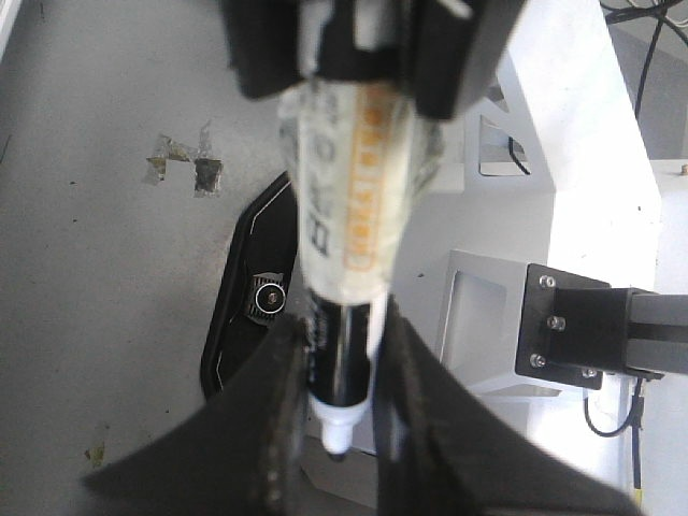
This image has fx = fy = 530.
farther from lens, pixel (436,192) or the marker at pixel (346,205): pixel (436,192)
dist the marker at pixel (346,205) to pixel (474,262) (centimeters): 40.4
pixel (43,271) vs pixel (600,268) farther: pixel (43,271)
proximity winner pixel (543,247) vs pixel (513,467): pixel (513,467)
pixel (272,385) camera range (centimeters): 8.8
